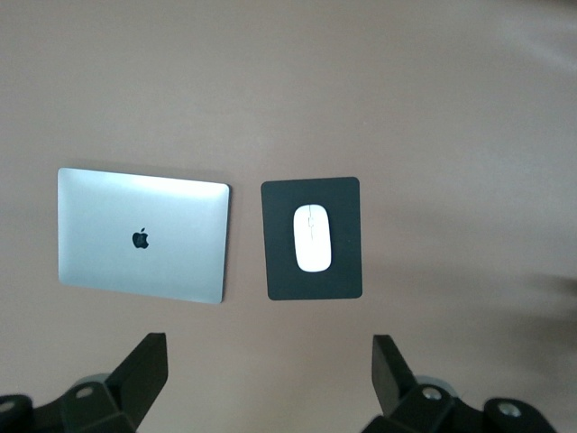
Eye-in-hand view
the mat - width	17 centimeters.
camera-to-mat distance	61 centimeters.
